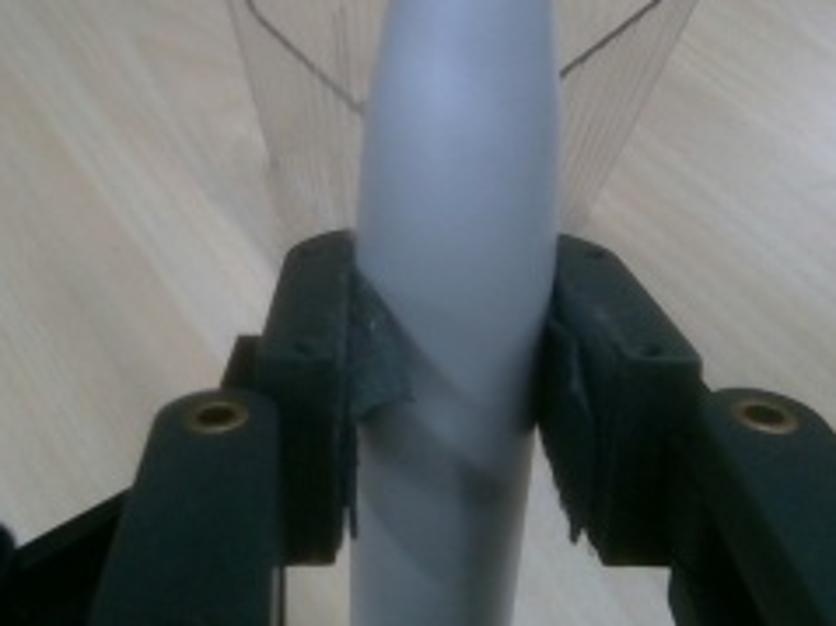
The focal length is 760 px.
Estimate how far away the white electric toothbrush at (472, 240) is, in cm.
8.9
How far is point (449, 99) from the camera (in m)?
0.081
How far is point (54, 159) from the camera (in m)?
0.295
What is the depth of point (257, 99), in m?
0.256
